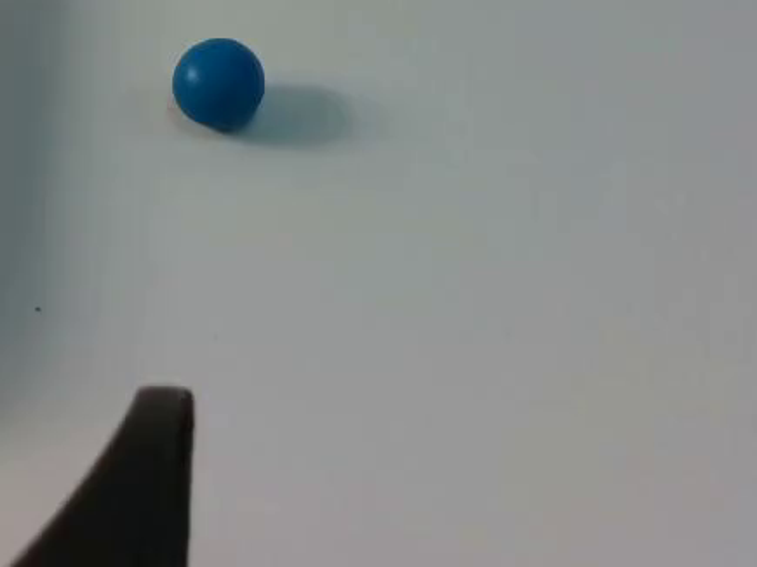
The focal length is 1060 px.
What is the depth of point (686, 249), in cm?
47.6
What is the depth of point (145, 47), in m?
0.556
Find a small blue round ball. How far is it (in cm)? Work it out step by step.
Location: (216, 84)
Endpoints: (178, 62), (259, 103)
Apparent size = sqrt((259 - 178)^2 + (103 - 62)^2) = 91 px
Actual size ≈ 4.3 cm
Distance = focal length * actual size / apparent size = 1060 * 4.3 / 91 = 50.1 cm
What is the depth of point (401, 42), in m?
0.562
